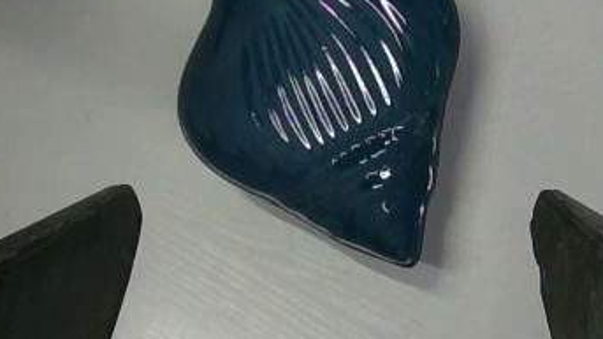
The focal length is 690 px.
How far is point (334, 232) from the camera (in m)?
0.338
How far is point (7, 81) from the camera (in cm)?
45.5
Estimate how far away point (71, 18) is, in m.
0.459
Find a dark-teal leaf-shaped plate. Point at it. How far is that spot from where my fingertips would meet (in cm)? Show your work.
Where the fingertips would meet: at (332, 205), depth ~ 14.9 cm
Dark-teal leaf-shaped plate: at (317, 106), depth ~ 36.4 cm
Ahead = object depth - fingertip depth = 36.4 - 14.9 = 21.5 cm
Right of the fingertips ~ -1.6 cm
Down from the fingertips ~ -2.5 cm
Straight-line distance = sqrt(ahead**2 + right**2 + down**2) = sqrt(21.5**2 + (-1.6)**2 + (-2.5)**2) = 21.7 cm
